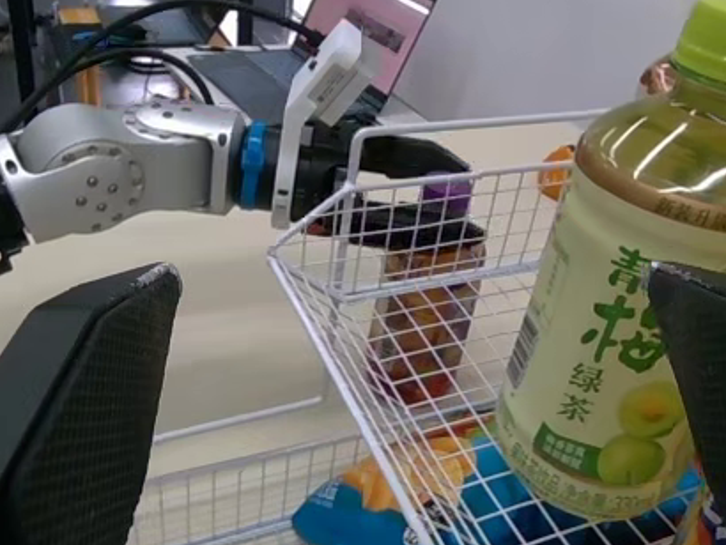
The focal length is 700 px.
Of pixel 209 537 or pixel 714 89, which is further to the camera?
pixel 209 537

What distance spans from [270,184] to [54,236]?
0.11 m

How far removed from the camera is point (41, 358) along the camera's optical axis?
0.07 m

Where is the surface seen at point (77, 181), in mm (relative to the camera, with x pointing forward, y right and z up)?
(334, -139, 44)

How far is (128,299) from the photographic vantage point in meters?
0.08

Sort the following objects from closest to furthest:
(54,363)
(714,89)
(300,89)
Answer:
(54,363)
(714,89)
(300,89)

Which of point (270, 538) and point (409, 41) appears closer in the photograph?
point (270, 538)

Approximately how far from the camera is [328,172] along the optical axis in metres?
0.37

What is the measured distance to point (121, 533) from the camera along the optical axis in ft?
0.27

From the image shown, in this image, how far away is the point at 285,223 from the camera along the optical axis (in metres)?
0.38

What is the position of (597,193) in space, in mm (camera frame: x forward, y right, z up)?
(178, 61, 20)

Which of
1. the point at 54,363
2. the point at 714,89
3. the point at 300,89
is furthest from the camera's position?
the point at 300,89

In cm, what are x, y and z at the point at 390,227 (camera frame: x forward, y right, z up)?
(36.1, 1.4, 2.4)

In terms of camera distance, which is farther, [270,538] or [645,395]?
[270,538]

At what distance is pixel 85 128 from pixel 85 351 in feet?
0.98

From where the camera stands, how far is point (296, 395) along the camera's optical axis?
454 mm

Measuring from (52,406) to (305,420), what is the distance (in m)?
0.38

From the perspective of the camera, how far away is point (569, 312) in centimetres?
19.6

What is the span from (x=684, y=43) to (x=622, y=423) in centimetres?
10.6

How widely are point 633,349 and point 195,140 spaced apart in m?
0.25

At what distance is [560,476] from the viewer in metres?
0.22

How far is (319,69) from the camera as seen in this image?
0.33 meters

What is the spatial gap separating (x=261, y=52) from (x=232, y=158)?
1025 mm
